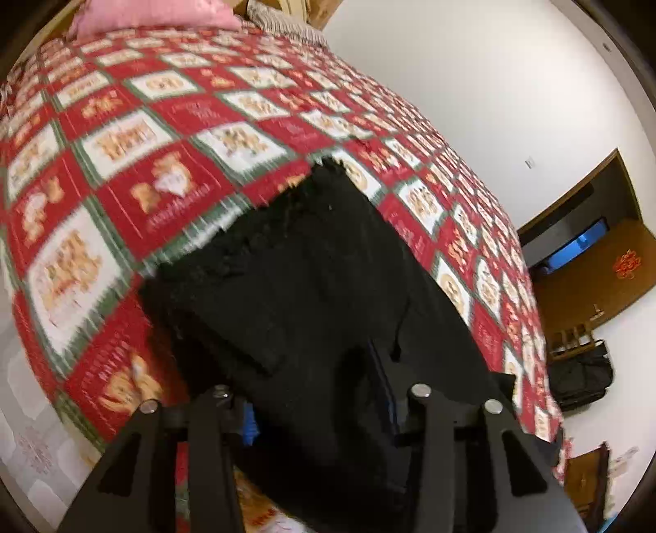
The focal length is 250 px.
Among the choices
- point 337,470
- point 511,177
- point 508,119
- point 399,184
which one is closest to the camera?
point 337,470

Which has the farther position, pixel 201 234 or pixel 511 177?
pixel 511 177

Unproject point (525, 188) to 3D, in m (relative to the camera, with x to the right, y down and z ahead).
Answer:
(1.807, -0.801, 1.554)

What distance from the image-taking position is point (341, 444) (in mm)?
89

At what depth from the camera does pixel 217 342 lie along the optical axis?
96 mm

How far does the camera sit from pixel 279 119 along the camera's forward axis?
0.896 feet

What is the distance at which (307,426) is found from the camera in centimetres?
9.0

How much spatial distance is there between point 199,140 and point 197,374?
196 mm

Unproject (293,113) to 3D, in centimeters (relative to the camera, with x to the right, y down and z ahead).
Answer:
(-3.9, -24.0, 30.4)

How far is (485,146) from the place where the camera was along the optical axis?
1526 millimetres

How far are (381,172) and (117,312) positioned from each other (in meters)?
0.348

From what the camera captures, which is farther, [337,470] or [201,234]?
[201,234]

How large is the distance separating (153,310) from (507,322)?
49.4 centimetres

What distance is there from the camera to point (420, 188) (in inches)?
15.32

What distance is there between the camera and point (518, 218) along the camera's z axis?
1743mm

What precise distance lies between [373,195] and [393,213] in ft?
0.106

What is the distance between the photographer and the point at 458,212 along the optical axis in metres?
0.444
